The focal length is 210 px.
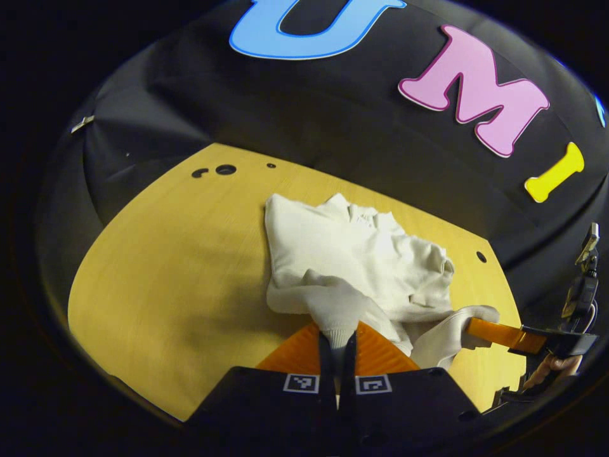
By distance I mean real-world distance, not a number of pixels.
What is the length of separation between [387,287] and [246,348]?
0.793 ft

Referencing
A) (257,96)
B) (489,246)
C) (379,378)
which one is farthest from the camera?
(489,246)

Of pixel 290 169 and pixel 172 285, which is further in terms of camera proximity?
pixel 290 169

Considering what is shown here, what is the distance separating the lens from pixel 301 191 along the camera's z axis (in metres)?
0.487

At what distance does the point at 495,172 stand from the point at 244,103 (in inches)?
26.52

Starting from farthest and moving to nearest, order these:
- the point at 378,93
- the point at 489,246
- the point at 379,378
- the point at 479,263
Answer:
1. the point at 489,246
2. the point at 479,263
3. the point at 378,93
4. the point at 379,378

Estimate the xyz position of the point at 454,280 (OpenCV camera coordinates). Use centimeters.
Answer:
(35.1, 14.1, 37.2)

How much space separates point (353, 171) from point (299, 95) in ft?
0.897

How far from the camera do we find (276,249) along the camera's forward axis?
319 millimetres

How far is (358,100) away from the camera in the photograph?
13.21 inches

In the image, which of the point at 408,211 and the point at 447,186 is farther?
the point at 408,211

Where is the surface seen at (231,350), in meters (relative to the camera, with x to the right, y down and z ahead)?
(-0.102, 0.172, 0.204)

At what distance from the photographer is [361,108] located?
350 millimetres

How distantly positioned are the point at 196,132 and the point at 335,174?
467mm

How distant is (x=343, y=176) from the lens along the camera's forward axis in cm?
54.9

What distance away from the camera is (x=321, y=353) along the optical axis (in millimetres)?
86

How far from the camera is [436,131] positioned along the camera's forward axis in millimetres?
331

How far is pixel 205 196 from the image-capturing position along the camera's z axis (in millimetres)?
406

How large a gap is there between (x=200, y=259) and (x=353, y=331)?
268mm

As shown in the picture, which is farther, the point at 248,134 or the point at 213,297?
the point at 248,134

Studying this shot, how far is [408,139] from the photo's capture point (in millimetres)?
379

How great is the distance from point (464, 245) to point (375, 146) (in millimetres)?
439

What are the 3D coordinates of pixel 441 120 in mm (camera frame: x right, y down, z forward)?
(275, -269, 302)
